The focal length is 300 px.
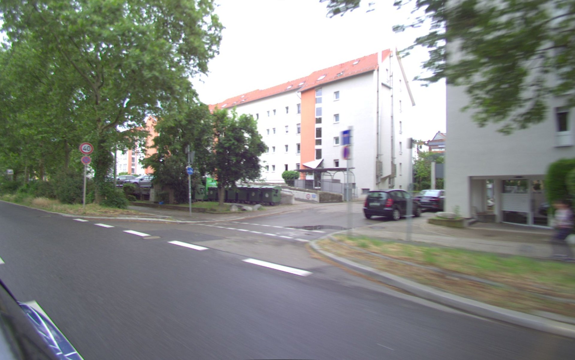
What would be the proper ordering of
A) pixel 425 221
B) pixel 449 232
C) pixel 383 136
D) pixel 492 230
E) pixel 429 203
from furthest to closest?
pixel 383 136 > pixel 429 203 > pixel 425 221 > pixel 492 230 > pixel 449 232

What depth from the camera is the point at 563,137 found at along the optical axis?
11.8 meters

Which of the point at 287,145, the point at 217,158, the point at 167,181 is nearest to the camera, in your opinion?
the point at 217,158

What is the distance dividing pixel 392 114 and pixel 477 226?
24.5 meters

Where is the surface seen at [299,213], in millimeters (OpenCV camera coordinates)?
(1061, 2108, 18670)

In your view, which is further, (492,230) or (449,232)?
(492,230)

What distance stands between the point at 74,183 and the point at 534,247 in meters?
22.8

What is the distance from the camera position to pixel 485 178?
16079 mm

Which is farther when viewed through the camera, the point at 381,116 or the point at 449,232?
the point at 381,116

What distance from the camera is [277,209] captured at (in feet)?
66.9

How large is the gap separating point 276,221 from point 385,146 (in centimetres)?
2277

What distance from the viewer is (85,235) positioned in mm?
9128

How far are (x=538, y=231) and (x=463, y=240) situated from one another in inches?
245

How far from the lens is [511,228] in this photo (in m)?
13.4

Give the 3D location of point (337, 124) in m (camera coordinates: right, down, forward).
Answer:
(6.46, -6.26, 35.64)

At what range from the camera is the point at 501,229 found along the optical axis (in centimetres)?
1323

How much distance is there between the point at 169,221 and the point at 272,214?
20.0ft

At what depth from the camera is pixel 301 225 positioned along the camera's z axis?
13494 millimetres

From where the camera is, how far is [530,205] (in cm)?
1446

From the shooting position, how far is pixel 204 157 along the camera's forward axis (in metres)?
18.9

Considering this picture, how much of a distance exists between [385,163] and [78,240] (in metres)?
30.8

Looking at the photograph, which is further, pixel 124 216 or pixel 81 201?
pixel 81 201

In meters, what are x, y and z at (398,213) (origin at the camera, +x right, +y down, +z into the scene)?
(5.87, 1.69, 15.15)
